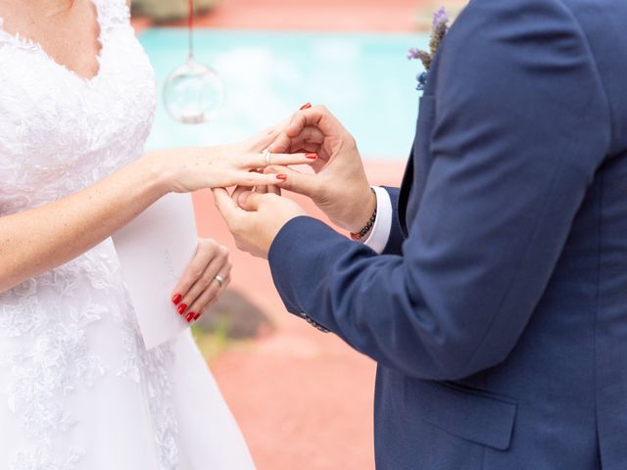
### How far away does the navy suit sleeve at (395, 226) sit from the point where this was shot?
1.60m

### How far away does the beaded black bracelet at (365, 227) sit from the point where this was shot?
1.60m

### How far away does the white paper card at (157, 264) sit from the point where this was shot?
1.65m

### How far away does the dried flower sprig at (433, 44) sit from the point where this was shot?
1.35m

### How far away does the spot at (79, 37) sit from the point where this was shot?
1.72m

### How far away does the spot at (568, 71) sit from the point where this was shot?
1.20m

